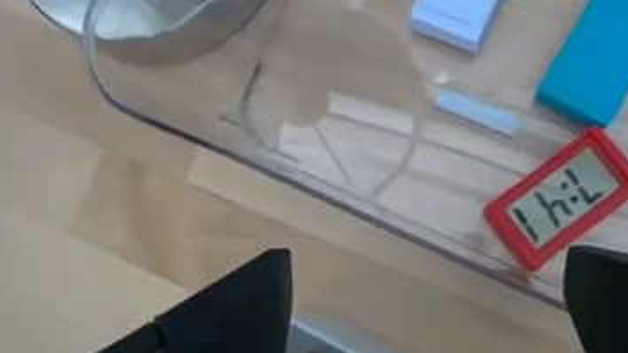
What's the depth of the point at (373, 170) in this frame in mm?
277 millimetres
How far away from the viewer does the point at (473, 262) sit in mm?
260 millimetres
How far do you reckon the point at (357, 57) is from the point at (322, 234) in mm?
89 millimetres
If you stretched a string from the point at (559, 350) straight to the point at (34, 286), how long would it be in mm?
256 millimetres
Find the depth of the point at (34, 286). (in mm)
307 millimetres
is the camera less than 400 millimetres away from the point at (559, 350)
yes
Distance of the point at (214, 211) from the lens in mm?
292 millimetres
